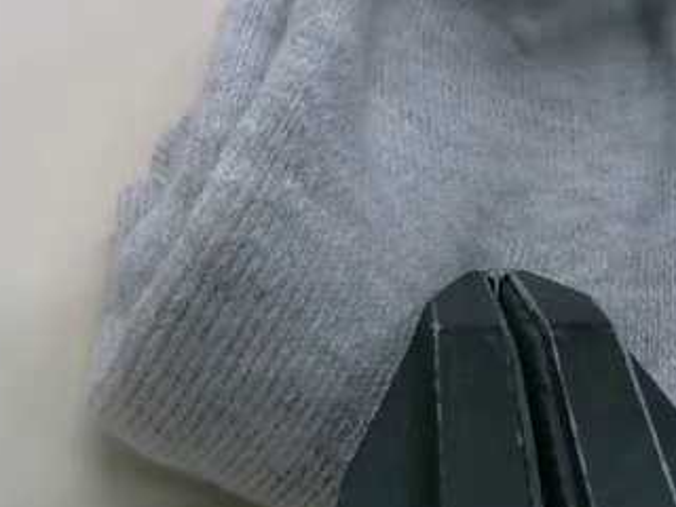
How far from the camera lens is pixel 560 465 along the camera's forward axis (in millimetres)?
63

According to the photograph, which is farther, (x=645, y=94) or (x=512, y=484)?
(x=645, y=94)

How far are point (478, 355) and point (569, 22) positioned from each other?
0.298 feet

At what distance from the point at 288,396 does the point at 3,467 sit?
0.034 metres

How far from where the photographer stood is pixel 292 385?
0.083 metres

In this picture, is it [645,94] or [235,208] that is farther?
[645,94]

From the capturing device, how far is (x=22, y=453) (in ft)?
0.310

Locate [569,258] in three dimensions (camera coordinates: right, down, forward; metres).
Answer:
(0.031, 0.001, 0.108)

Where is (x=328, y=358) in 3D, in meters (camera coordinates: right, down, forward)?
(-0.001, 0.010, 0.084)

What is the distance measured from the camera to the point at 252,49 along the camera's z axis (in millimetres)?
112

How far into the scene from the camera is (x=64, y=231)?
0.116 m

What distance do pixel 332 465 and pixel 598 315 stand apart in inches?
1.16

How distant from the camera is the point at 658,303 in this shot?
100 mm

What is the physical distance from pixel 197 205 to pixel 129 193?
1.37 inches

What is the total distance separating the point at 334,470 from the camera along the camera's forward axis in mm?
82

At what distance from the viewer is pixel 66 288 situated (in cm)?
11.0

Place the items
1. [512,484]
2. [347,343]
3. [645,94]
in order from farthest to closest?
[645,94] > [347,343] > [512,484]

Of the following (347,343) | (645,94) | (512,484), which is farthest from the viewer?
(645,94)

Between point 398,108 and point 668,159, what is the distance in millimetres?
42

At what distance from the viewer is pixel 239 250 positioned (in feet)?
0.269

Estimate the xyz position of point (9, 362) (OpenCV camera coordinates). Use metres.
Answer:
(-0.039, 0.013, 0.101)
